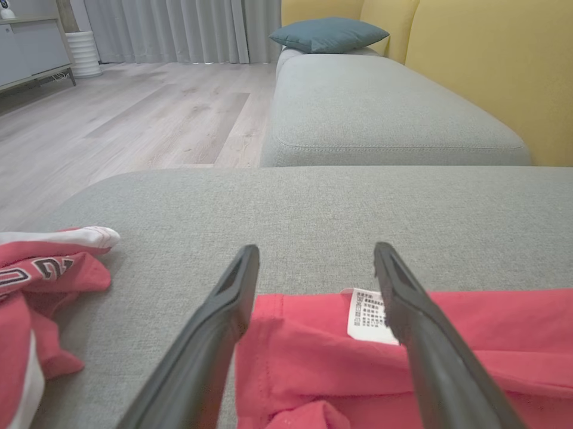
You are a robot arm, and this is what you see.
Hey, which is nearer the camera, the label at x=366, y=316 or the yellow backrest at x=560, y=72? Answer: The label is the nearer one.
